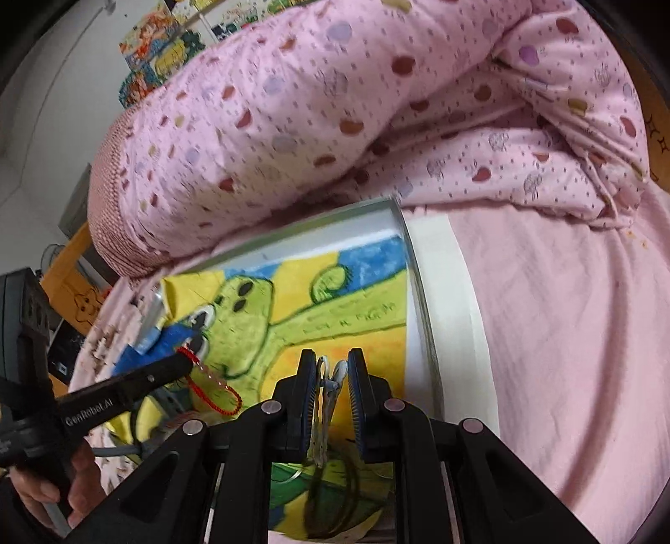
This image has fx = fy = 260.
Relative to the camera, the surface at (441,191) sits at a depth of 22.0 cm.
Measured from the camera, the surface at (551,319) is 12.1 cm away.
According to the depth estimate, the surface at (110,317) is 42.7 cm from the camera.
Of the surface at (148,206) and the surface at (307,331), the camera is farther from the surface at (148,206).
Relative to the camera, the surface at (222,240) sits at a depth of 37.5 cm.
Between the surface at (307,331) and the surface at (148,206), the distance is 29.0 cm.
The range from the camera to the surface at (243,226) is 34.7 cm.
